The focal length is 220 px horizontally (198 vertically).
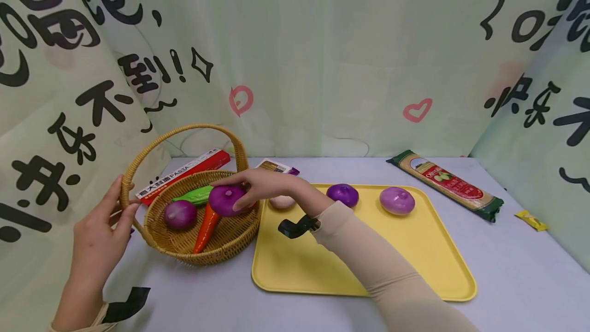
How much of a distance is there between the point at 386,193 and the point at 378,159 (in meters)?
0.215

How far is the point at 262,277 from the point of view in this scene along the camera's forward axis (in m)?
0.445

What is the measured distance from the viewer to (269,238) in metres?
0.507

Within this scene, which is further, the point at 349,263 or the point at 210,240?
the point at 210,240

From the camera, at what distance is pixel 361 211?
1.904ft

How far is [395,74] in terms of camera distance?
1.851 feet

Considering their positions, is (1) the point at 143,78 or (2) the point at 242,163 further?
(1) the point at 143,78

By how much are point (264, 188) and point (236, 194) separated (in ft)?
0.211

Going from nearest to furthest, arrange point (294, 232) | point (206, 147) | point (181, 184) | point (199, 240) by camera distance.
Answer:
point (294, 232) → point (199, 240) → point (181, 184) → point (206, 147)

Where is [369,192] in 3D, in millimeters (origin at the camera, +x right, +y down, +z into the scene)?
(220, 80, 600)

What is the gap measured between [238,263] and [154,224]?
0.209m

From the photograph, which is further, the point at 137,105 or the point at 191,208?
the point at 137,105

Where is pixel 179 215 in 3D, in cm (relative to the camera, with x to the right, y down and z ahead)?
(-24.1, 12.4, 50.4)

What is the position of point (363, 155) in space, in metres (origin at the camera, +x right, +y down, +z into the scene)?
(0.253, -0.036, 0.744)

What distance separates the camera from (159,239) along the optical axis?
0.477 meters

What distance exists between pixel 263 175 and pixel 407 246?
0.377 meters

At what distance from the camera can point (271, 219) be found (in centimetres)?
55.2

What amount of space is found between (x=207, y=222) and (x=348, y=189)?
0.344m

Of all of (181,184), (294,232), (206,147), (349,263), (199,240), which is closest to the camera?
(349,263)

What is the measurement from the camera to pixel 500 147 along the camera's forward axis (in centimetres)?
64.3

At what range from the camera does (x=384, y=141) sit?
70.9cm

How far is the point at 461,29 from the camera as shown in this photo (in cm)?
50.8

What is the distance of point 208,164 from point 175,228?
0.239 meters
